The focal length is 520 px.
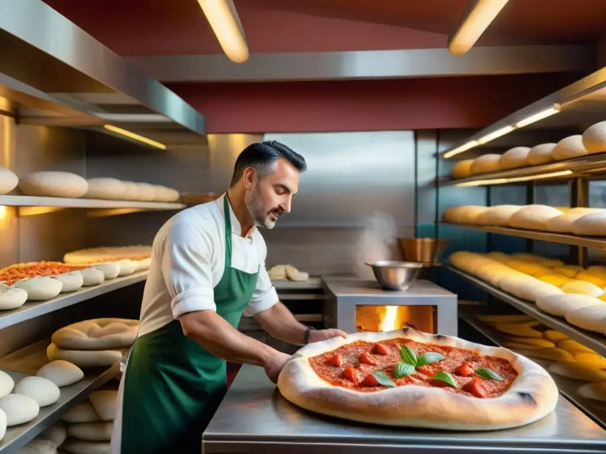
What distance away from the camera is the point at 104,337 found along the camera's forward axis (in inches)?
112

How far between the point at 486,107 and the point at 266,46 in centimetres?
181

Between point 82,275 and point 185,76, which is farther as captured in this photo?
point 185,76

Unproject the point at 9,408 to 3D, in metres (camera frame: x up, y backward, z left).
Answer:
(-0.70, -2.03, 1.14)

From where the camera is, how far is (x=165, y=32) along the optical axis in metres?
4.20

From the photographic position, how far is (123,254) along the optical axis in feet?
12.3

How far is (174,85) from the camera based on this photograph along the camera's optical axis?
4.27 meters

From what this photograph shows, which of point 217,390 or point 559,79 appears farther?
point 559,79

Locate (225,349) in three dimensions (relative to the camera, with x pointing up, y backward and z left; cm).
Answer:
(-38, -163, 24)

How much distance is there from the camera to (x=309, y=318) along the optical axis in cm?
400

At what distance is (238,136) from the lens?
4344mm

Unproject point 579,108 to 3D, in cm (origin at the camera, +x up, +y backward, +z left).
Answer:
(53, -235, -124)

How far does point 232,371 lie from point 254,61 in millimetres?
2413

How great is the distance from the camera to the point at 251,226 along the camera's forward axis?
210cm

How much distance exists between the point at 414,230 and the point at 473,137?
110 cm

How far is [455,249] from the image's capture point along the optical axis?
14.2 ft

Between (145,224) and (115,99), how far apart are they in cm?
194

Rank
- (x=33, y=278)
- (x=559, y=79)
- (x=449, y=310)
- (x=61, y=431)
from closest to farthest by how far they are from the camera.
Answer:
(x=33, y=278) → (x=61, y=431) → (x=449, y=310) → (x=559, y=79)

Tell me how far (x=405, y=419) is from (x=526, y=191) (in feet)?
10.8

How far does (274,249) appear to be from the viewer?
14.3ft

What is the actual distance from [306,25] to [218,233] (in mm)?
2698

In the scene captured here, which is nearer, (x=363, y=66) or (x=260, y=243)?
(x=260, y=243)

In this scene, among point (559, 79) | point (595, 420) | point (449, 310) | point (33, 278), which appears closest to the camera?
point (595, 420)
